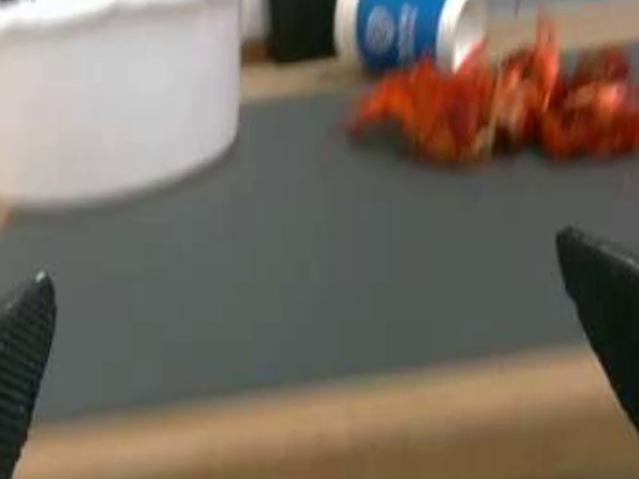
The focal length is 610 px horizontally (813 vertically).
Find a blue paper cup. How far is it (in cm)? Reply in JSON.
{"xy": [402, 14], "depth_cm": 52.9}
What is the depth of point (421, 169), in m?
0.356
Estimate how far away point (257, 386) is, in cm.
20.8
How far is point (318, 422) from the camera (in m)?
0.189
